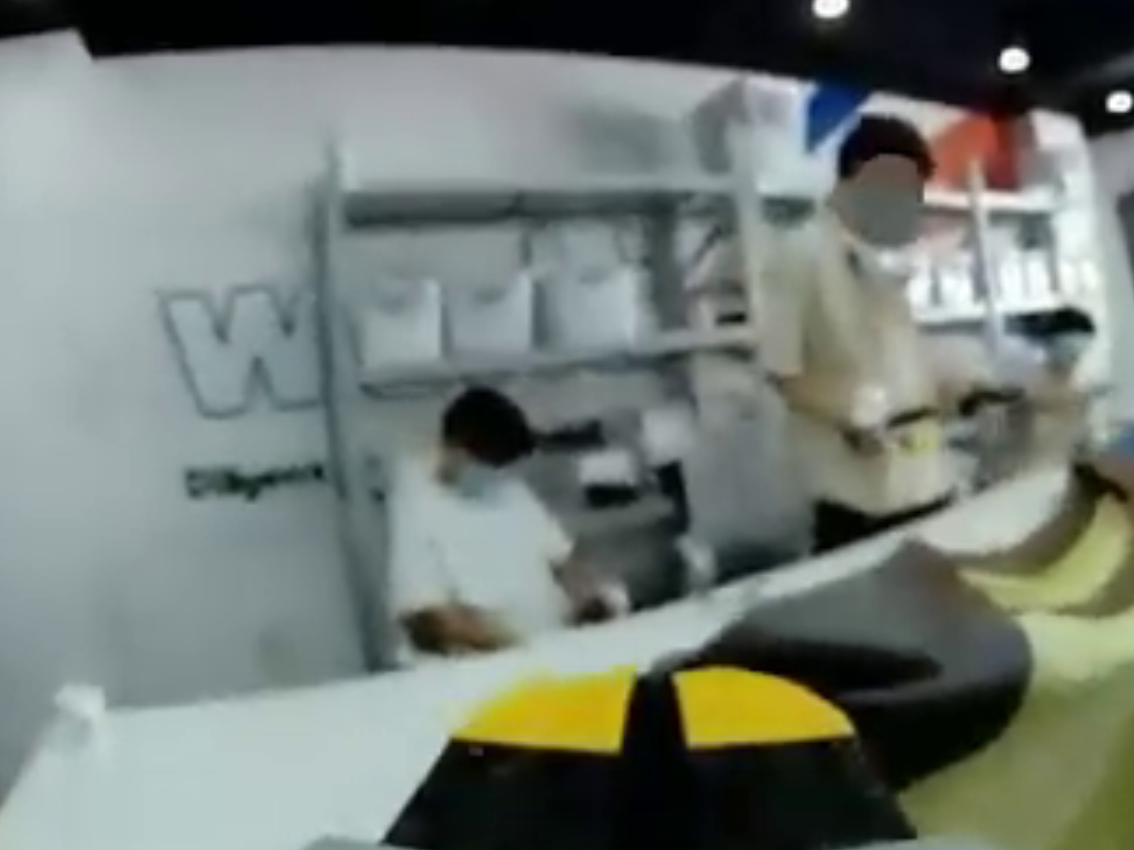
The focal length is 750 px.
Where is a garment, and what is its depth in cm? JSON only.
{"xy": [838, 327], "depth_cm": 166.1}
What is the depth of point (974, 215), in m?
3.516
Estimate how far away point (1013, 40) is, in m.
3.924
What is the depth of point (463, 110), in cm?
300.6
